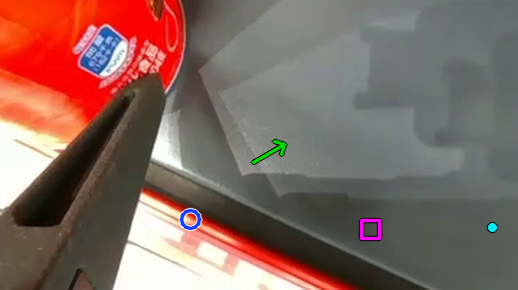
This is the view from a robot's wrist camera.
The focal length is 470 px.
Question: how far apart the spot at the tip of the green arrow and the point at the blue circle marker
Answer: 3.5 centimeters

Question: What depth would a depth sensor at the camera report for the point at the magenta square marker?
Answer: 13.8 centimeters

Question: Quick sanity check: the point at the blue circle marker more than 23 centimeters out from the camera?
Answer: No

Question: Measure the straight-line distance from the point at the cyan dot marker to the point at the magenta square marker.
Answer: 3.5 centimeters

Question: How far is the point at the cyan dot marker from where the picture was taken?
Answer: 13.4 centimeters

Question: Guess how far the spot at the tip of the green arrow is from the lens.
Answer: 14.4 centimeters

